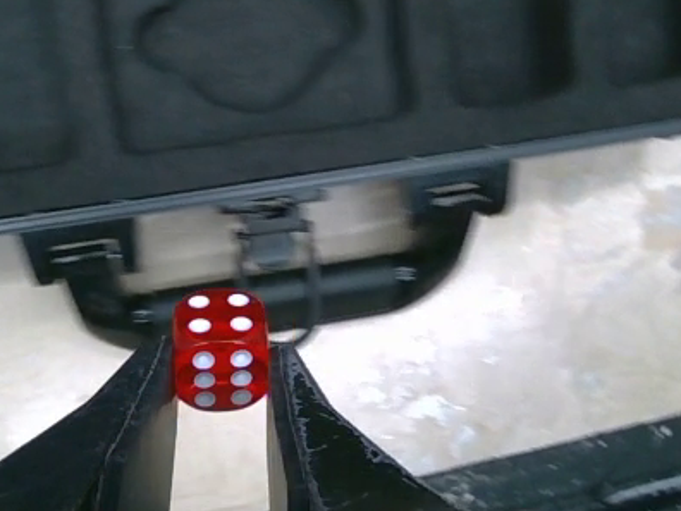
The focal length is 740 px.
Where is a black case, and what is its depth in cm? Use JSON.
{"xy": [238, 12], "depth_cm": 23.9}
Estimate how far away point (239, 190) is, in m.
0.226
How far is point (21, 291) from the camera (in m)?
0.276
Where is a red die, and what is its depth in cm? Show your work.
Location: (217, 322)
Edges: (174, 350), (269, 350)
Size in the image = 269 - 174 = 95 px
Actual size: about 1.7 cm
Distance from the camera = focal length * actual size / size in the image = 740 * 1.7 / 95 = 13.2 cm
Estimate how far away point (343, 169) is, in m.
0.230
